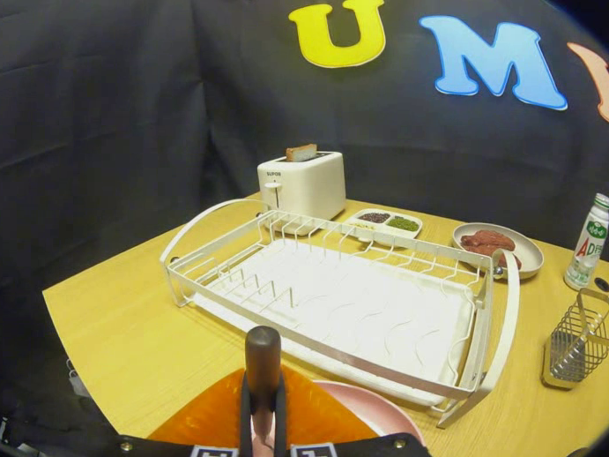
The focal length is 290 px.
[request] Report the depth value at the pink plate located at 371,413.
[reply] I'd estimate 20 centimeters.
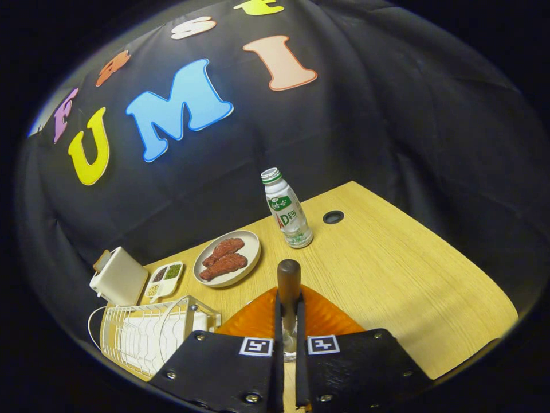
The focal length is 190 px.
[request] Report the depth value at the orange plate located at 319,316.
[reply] I'd estimate 9 centimeters.
